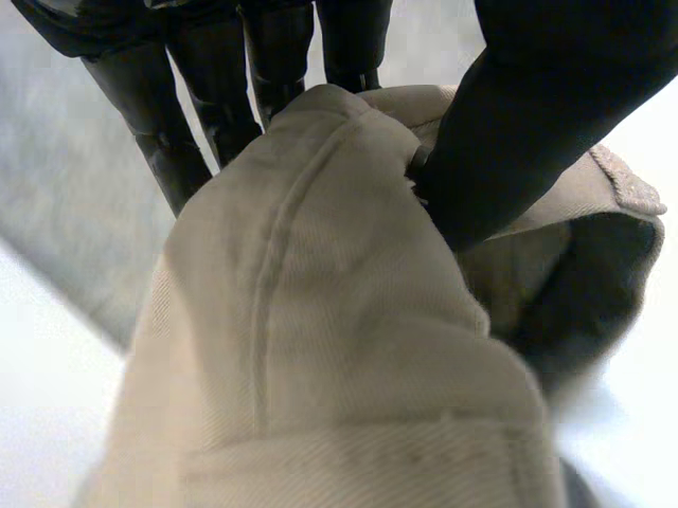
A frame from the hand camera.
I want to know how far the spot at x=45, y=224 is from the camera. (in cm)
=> 45.8
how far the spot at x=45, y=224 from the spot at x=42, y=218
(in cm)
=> 0.7
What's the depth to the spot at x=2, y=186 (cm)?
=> 44.2
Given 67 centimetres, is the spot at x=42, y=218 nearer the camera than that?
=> yes
